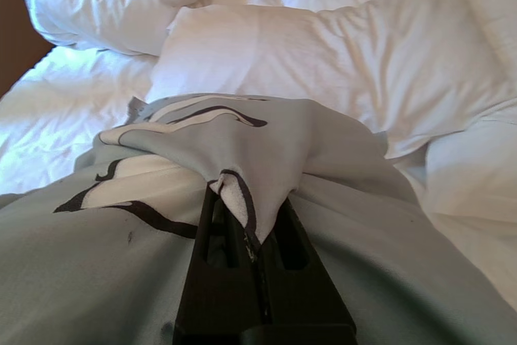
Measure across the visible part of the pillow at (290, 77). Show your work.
Actual size ≈ 70.3 cm
Opposite edges: (151, 77), (505, 77)
Size in the image = 505 - 151 = 354 px
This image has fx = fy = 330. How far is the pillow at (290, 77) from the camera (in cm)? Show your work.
Depth = focal length × actual size / size in the image = 330 × 70.3 / 354 = 65.5 cm
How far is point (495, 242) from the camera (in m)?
0.570
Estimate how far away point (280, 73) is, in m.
0.665
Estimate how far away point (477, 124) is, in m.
0.583
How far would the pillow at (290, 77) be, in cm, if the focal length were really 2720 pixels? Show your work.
Depth = focal length × actual size / size in the image = 2720 × 70.3 / 354 = 540.2 cm
